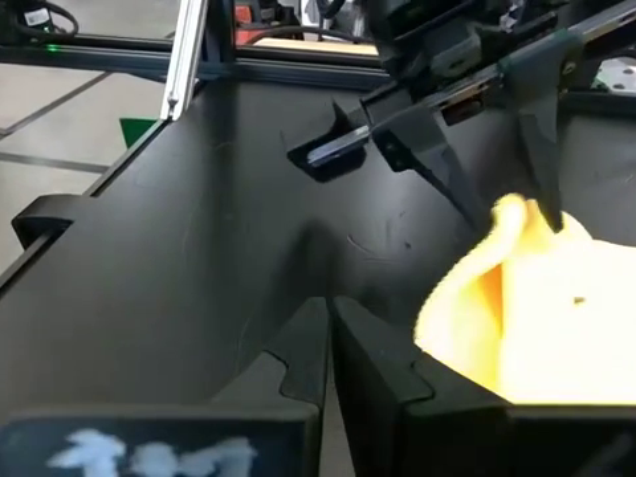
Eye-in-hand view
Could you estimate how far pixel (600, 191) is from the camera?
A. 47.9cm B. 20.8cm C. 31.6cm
C.
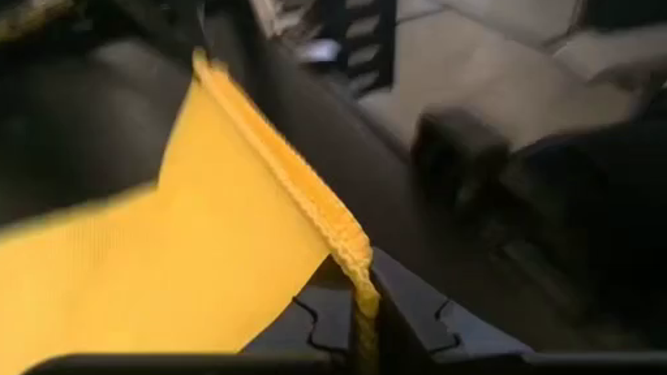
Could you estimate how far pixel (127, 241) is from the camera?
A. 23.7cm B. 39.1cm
A.
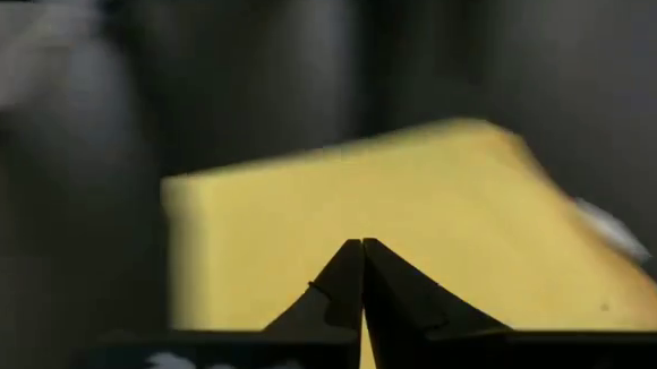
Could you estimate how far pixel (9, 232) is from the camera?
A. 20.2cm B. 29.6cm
A.
